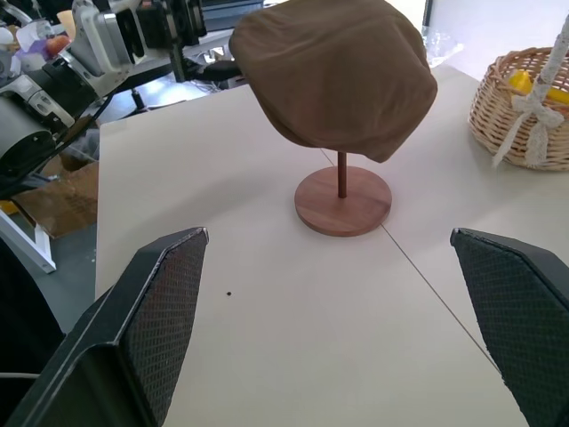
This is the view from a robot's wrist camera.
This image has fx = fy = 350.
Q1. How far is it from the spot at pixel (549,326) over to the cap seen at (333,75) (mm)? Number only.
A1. 295

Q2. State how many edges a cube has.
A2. A cube has twelve edges.

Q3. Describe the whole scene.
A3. A brown, cap-like fabric item rests on top of a round-based wooden stand on a pale table, with a robot arm reaching in from the upper left. A light-coloured basket holding something yellow sits at the right. Two dark gripper fingers frame the view at the lower left and right.

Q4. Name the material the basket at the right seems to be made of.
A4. Wicker or a similar woven material.

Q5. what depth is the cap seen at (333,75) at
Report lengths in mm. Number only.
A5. 321

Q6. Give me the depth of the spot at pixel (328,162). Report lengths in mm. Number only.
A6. 573

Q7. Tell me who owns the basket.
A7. The photo can't show that.

